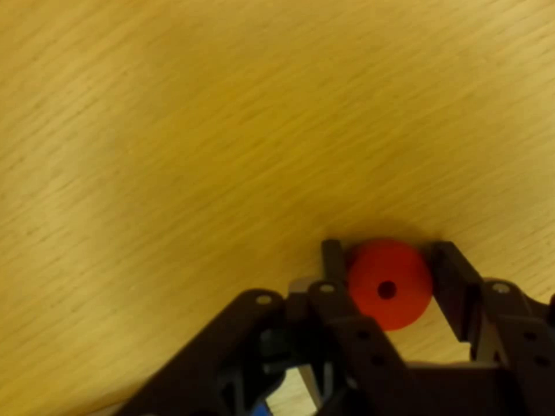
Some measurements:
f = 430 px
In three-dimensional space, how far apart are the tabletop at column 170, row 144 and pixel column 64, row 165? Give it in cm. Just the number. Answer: 4.2
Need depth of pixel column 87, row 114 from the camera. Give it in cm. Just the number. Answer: 16.6
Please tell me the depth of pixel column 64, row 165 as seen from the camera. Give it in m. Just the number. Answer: 0.171
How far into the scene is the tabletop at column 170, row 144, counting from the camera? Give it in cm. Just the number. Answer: 16.7
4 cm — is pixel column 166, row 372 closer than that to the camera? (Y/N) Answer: N
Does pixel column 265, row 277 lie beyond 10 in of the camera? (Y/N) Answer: N
